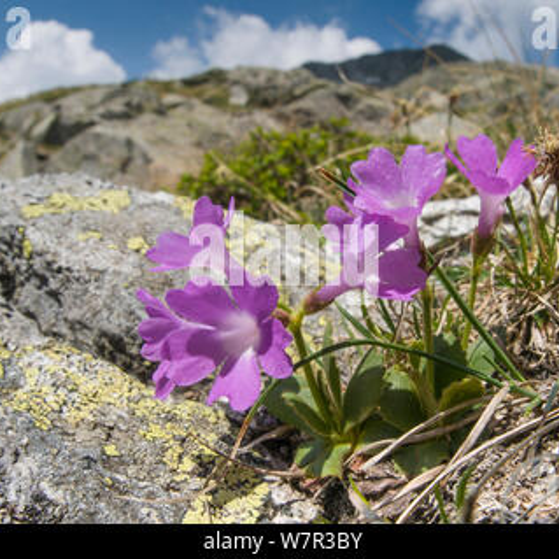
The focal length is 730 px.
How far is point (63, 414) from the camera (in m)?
0.171
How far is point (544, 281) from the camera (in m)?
0.192
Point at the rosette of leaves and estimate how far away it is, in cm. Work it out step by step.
Location: (379, 407)
Edges: (279, 419), (493, 368)
Size in the image = sqrt((493 - 279)**2 + (419 - 368)**2) = 220 px
True size ~ 4.9 cm
Distance = focal length * true size / size in the image = 730 * 4.9 / 220 = 16.3 cm
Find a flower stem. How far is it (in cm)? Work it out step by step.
Location: (430, 347)
Edges: (428, 283), (428, 414)
Size in the image = 414 - 283 = 131 px
True size ~ 2.8 cm
Distance = focal length * true size / size in the image = 730 * 2.8 / 131 = 15.6 cm
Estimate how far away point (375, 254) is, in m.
0.134
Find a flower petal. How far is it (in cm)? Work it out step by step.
Location: (202, 304)
Edges: (167, 298), (235, 307)
Size in the image = sqrt((235 - 167)**2 + (307 - 298)**2) = 69 px
True size ~ 1.2 cm
Distance = focal length * true size / size in the image = 730 * 1.2 / 69 = 12.7 cm
